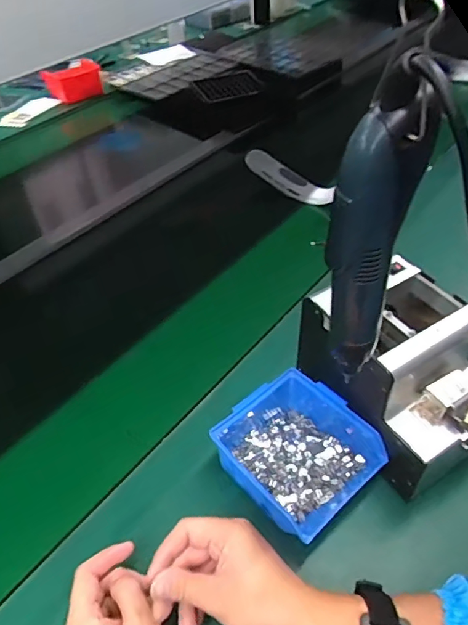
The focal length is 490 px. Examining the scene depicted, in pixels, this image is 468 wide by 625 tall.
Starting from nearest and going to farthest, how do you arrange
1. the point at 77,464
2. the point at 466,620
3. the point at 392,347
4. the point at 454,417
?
the point at 466,620
the point at 454,417
the point at 392,347
the point at 77,464

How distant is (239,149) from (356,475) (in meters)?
0.884

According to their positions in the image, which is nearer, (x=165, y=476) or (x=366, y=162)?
(x=366, y=162)

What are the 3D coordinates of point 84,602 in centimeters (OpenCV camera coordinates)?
(-11.4, 22.2, 37.2)

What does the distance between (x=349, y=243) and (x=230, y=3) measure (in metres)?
2.099

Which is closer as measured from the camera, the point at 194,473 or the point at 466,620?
the point at 466,620

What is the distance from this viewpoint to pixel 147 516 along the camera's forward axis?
501 mm

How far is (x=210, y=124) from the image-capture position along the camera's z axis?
1.332 meters

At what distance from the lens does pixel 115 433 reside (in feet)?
2.440

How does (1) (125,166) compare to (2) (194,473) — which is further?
(1) (125,166)

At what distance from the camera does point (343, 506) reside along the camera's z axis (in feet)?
1.552

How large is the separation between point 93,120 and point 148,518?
1.228 m

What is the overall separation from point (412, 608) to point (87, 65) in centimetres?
156.7

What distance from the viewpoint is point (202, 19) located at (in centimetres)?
191.4

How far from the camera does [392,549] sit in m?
0.459

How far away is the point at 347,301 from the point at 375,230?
0.067m

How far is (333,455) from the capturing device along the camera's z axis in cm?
51.2

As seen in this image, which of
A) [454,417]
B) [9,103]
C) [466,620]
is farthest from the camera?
[9,103]

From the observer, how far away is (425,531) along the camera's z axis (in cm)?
46.8

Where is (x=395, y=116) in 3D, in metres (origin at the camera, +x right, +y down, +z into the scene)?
(0.072, -0.087, 0.217)

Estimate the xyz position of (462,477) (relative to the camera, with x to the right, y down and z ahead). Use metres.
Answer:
(0.231, 0.167, 0.491)

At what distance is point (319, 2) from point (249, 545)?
262.8cm

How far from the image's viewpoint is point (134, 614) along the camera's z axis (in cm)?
36.8
